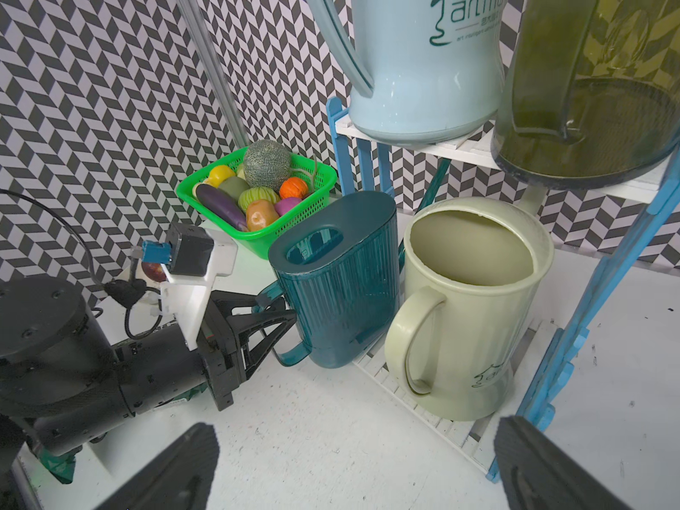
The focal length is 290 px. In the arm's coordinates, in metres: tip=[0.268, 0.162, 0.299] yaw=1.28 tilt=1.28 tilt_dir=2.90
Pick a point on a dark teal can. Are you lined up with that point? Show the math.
Dark teal can: at (338, 283)
Spot straight below the gripper: below the image
Error right in the image ≈ -0.011 m
Error up in the image ≈ 0.174 m
Image right, in the arm's axes = (cos(yaw), sin(yaw)) = (cos(1.28), sin(1.28)) = (0.287, 0.958)
Image up, in the arm's axes = (-sin(yaw), cos(yaw)) = (-0.958, 0.287)
Move = error right * image right + error up * image up = -0.011 * (0.287, 0.958) + 0.174 * (-0.958, 0.287) = (-0.170, 0.039) m
New position = tip + move = (0.268, 0.162) + (-0.170, 0.039) = (0.098, 0.201) m
Distance to move = sqrt((-0.170)^2 + 0.039^2) = 0.174 m
Lined up (within 0.02 m)? 0.174 >= 0.02, so no
